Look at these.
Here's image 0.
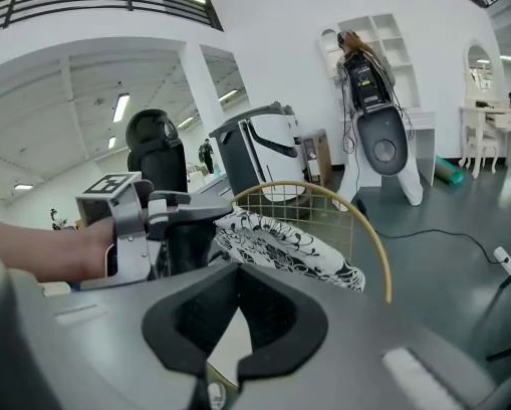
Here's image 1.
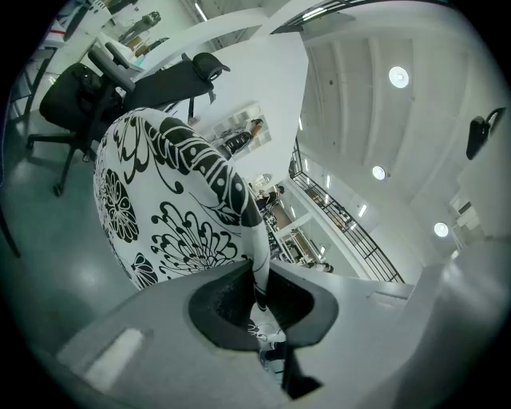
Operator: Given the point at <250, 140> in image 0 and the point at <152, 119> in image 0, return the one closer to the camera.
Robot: The point at <152, 119> in image 0.
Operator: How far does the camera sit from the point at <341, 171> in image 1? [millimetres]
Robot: 5484 mm, roughly.
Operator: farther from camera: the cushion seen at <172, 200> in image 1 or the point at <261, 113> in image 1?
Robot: Looks like the point at <261, 113> in image 1.
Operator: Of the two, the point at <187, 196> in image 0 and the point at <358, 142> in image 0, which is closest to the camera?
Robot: Looks like the point at <187, 196> in image 0.
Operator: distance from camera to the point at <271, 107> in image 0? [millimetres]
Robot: Roughly 1095 mm.
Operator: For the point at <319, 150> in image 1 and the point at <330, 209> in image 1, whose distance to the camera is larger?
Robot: The point at <319, 150> in image 1 sits farther back.
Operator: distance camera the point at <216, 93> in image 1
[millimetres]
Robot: The camera is 1833 mm from the point at <216, 93> in image 1.
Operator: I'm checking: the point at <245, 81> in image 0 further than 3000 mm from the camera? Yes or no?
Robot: no
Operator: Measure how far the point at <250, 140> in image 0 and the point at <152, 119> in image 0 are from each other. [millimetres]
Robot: My estimate is 787 mm.
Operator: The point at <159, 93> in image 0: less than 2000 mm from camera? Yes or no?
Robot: no
